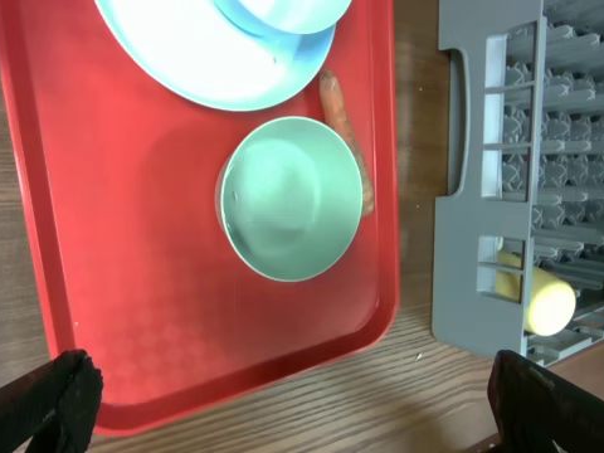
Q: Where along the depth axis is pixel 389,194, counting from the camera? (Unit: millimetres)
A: 391 millimetres
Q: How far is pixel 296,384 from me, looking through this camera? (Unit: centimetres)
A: 37.4 centimetres
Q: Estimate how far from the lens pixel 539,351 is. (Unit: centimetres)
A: 42.4 centimetres
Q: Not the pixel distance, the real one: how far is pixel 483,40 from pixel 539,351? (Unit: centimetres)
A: 31.5 centimetres
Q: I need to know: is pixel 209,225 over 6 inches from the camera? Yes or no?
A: Yes
